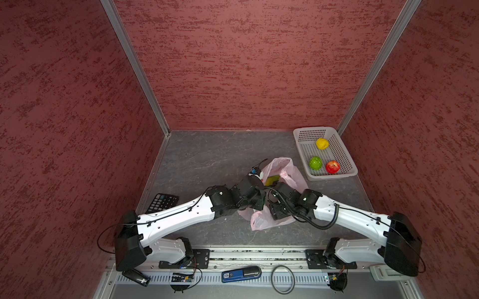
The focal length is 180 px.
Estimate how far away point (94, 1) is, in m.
0.684
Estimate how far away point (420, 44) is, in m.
0.706
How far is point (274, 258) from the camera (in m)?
0.766
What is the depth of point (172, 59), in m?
0.900
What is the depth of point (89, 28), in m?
0.656
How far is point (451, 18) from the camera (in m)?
0.601
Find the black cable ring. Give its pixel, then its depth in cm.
(281, 265), 73.6 cm
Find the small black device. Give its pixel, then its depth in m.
(139, 277), 0.684 m
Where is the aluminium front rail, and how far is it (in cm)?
(283, 259), 76.5 cm
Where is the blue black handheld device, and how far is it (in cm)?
(253, 271), 67.6 cm
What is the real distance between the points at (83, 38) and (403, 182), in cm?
135.7
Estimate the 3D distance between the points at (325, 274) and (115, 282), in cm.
82.4
